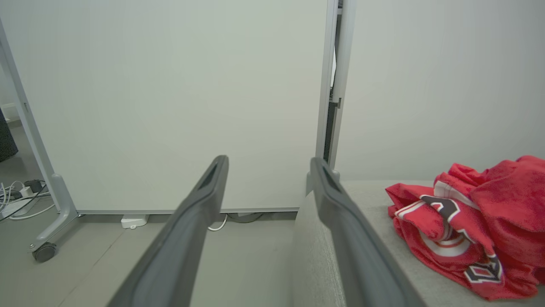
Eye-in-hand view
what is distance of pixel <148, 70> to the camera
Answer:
61.6cm
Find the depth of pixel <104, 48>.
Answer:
58.7cm
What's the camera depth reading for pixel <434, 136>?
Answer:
70.6cm
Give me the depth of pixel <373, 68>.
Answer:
62.0cm
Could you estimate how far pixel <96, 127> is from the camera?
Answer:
67.8cm
